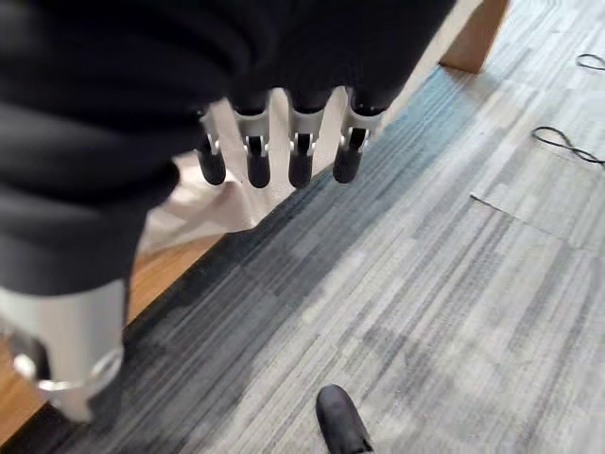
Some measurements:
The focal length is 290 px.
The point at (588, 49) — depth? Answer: 88.4 cm.
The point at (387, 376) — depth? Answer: 52.9 cm.
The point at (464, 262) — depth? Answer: 61.4 cm.
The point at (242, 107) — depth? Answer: 13.5 cm.
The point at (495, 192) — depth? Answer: 68.9 cm.
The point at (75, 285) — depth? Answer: 6.9 cm.
